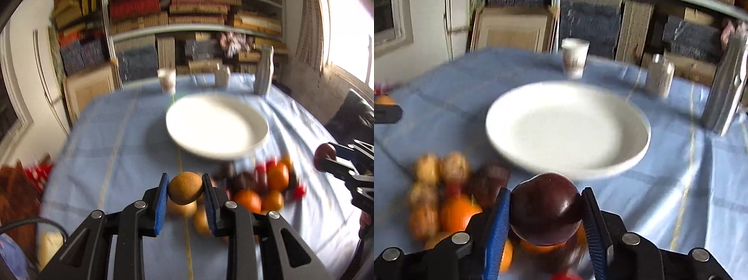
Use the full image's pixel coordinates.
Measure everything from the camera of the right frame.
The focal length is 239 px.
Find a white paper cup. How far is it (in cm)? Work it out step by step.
Location: (575, 58)
Edge pixels: (562, 57), (586, 61)
Apparent span = √((586 − 562)² + (61 − 57)²) = 24 px
Physical span ≈ 6.3 cm
Depth = focal length × physical span ÷ apparent span = 239 × 6.3 ÷ 24 = 62.7 cm
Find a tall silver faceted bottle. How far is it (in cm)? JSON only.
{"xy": [727, 87], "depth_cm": 36.3}
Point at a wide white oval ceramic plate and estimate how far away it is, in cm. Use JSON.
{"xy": [569, 126], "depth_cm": 40.5}
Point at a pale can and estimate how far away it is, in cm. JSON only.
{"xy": [660, 74], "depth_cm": 50.0}
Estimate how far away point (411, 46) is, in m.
1.272
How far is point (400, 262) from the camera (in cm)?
6.3
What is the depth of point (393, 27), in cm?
118.3
